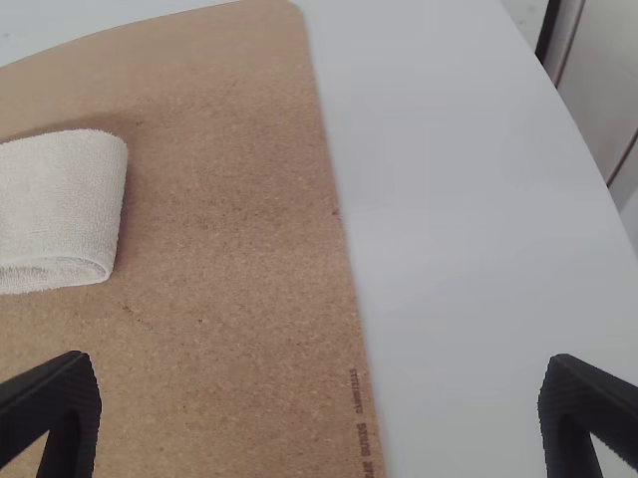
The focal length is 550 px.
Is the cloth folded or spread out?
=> The cloth is folded.
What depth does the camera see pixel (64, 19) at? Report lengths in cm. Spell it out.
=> forty-five centimetres
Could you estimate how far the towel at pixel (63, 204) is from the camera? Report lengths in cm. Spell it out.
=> twenty-nine centimetres
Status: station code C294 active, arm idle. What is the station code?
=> The station code is C294.
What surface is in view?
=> A white tabletop with a brown, cork-like mat on it.
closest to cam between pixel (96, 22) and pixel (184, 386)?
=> pixel (184, 386)
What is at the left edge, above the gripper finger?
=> It is a white cloth.
